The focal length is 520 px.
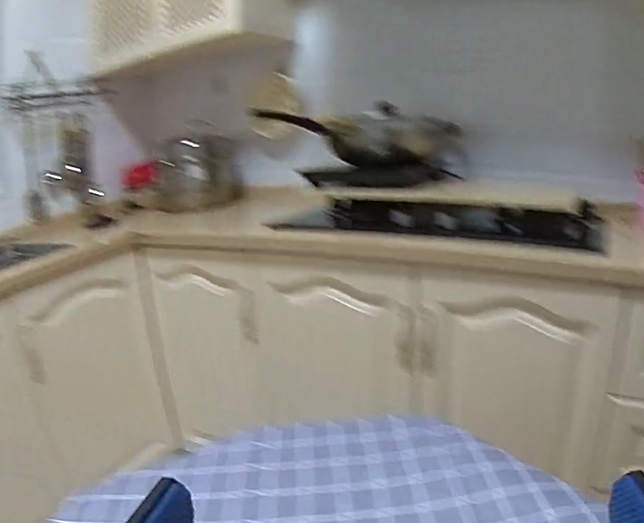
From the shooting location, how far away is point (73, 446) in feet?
3.967

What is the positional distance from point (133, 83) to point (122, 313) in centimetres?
107.7

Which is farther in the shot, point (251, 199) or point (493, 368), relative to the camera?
point (251, 199)

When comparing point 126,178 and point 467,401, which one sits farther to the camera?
point 126,178

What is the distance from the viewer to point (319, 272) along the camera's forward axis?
111.4 cm

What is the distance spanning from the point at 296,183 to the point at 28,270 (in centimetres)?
95.3

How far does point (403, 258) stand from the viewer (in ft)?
3.295

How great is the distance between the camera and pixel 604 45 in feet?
3.832

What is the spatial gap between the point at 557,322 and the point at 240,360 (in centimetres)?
78.9

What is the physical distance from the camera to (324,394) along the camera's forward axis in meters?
1.194

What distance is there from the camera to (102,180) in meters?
1.899

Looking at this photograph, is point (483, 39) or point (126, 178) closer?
point (483, 39)

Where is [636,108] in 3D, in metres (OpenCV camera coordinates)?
(0.817, -0.442, 1.162)

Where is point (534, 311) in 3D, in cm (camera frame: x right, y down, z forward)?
(38.7, 8.6, 88.8)

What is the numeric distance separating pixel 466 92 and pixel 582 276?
0.781 m

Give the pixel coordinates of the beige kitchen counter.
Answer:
(193, 224)

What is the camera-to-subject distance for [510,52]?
1310 mm

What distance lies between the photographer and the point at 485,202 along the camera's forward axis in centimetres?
101.7
